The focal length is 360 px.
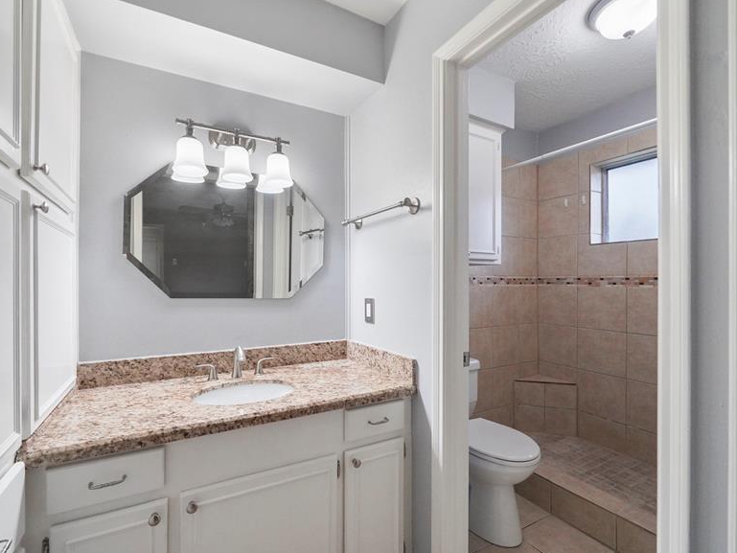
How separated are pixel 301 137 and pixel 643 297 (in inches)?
92.2

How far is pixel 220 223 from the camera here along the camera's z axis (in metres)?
1.64

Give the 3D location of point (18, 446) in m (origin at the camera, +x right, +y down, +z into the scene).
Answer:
(-0.85, 0.41, 0.78)

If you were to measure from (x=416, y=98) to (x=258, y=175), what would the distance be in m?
0.80

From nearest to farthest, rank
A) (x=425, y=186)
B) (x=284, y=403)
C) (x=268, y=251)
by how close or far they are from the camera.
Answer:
(x=284, y=403), (x=425, y=186), (x=268, y=251)

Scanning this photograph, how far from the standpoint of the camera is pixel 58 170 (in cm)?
106

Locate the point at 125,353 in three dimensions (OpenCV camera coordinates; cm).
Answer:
(-103, 32, 141)

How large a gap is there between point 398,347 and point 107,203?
137cm

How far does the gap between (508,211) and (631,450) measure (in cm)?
179

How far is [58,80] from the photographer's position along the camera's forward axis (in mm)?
1075

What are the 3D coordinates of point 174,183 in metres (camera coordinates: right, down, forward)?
(-0.87, -0.41, 1.54)

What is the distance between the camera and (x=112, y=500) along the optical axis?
2.96 ft

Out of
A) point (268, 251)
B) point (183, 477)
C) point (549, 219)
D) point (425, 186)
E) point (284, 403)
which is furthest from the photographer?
point (549, 219)

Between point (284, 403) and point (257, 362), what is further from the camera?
point (257, 362)

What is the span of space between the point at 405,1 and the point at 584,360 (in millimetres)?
2537

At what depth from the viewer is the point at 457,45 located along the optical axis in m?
1.32

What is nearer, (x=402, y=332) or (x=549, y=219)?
(x=402, y=332)

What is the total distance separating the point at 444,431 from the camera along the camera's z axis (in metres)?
1.35

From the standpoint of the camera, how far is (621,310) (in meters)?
2.55

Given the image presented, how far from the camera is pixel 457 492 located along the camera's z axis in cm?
136

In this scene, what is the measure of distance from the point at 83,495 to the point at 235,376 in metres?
0.70

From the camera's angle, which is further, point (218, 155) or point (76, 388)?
point (218, 155)

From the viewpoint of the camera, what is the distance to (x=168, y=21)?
49.3 inches
